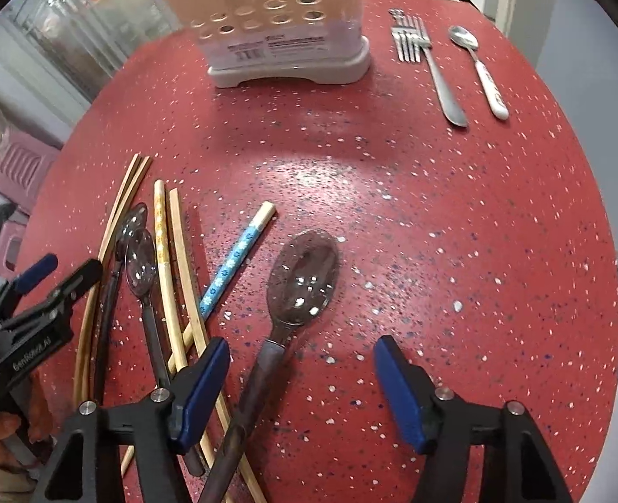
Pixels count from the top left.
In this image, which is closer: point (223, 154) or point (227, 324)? Point (227, 324).
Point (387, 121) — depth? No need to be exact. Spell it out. Seventeen centimetres.
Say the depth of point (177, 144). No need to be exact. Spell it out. Twenty-one centimetres.
